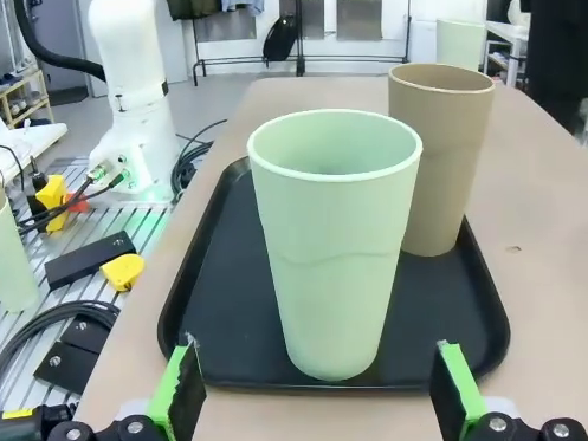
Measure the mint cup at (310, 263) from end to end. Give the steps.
Real size ≈ 16.4 cm
Endpoints: (291, 360), (342, 110)
Size in the image = √((342 - 291)² + (360 - 110)²) = 255 px
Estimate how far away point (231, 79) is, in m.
3.880
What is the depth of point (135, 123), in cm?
70.5
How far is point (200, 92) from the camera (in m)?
3.605
